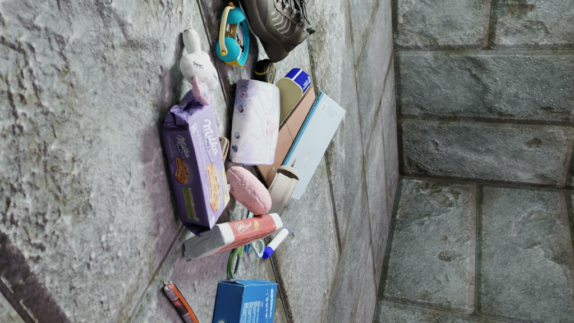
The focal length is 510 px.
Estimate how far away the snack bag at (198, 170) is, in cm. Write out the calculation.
Opposite edges: (184, 95), (208, 230)
Actual span ≈ 20.7 cm
Span in the image = √((208 - 184)² + (230 - 95)²) = 137 px
Distance from the camera = focal length · actual span / span in the image = 510 · 20.7 / 137 = 77.1 cm
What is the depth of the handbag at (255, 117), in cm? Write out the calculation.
Opposite edges: (260, 81), (251, 165)
Actual span ≈ 16.2 cm
Span in the image = √((260 - 251)² + (165 - 81)²) = 84 px
Distance from the camera = focal length · actual span / span in the image = 510 · 16.2 / 84 = 98.4 cm
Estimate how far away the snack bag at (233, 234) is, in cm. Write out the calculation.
Opposite edges: (183, 248), (281, 220)
Actual span ≈ 17.6 cm
Span in the image = √((281 - 183)² + (248 - 220)²) = 102 px
Distance from the camera = focal length · actual span / span in the image = 510 · 17.6 / 102 = 88.0 cm
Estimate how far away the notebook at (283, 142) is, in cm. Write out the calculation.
Opposite edges: (313, 88), (262, 178)
Actual span ≈ 22.8 cm
Span in the image = √((313 - 262)² + (178 - 88)²) = 103 px
Distance from the camera = focal length · actual span / span in the image = 510 · 22.8 / 103 = 112.9 cm
